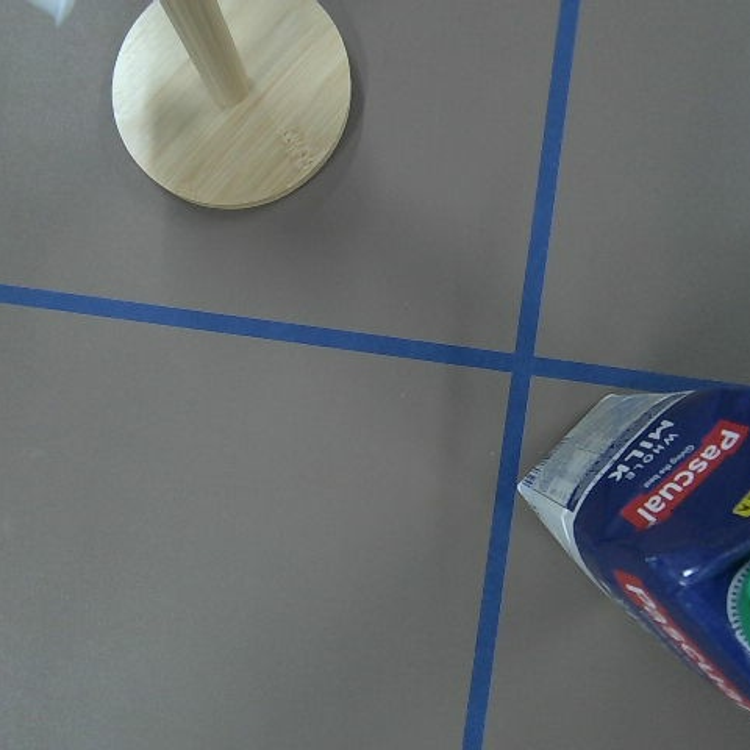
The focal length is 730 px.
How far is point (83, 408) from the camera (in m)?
0.390
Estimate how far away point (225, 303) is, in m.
0.388
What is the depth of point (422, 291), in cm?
38.3
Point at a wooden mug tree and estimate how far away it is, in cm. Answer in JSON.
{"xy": [232, 116], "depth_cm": 37.9}
